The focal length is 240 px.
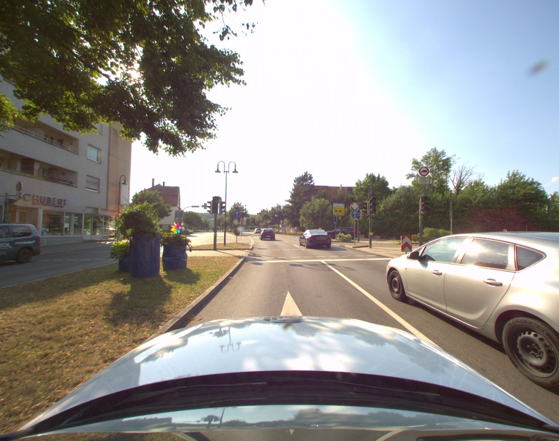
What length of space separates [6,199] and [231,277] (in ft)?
57.3

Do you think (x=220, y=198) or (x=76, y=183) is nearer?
(x=220, y=198)

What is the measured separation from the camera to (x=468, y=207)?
28.2m

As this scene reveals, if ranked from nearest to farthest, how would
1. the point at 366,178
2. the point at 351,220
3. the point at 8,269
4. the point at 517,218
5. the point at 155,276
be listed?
1. the point at 155,276
2. the point at 8,269
3. the point at 517,218
4. the point at 351,220
5. the point at 366,178

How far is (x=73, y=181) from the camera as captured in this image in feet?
66.1

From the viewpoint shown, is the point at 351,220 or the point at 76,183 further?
the point at 351,220

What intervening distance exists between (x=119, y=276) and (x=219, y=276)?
2.72 metres

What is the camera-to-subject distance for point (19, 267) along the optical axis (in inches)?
383

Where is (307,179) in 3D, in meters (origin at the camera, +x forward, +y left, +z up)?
(64.17, -7.56, 10.69)

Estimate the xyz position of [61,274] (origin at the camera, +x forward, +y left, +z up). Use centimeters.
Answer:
(806, 734, -179)

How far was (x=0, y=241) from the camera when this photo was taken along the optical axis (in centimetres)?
975

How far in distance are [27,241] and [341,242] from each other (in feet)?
71.1

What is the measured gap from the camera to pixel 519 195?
24936 mm

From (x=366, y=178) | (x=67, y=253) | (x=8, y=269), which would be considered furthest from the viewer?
(x=366, y=178)

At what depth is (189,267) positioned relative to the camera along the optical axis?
8.45 meters

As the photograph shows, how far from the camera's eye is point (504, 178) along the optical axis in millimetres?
26663

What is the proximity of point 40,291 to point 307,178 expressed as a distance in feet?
206

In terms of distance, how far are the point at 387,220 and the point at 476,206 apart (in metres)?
9.52

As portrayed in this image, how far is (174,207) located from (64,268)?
5136 centimetres

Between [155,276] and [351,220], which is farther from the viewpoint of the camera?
[351,220]

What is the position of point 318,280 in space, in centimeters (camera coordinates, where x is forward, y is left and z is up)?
(681, -111, -170)

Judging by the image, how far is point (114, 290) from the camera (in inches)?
209

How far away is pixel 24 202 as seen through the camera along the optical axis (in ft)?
52.6
